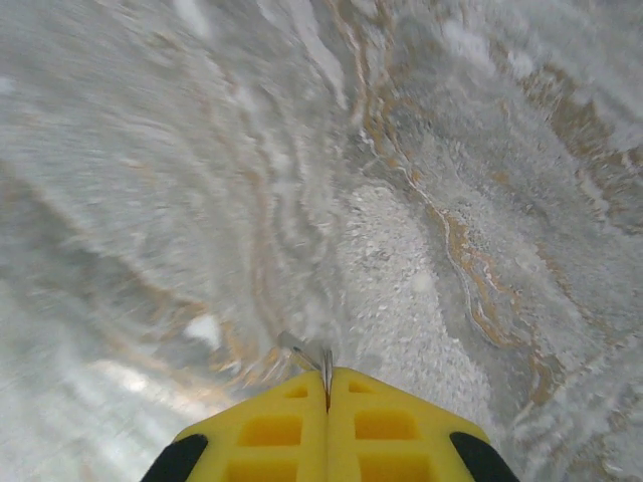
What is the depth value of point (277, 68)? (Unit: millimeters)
219mm
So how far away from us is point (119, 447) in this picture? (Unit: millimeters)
228mm
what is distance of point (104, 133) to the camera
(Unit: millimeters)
220mm
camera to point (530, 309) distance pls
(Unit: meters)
0.226m
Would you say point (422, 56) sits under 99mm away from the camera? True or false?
False
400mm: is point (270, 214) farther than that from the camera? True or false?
False
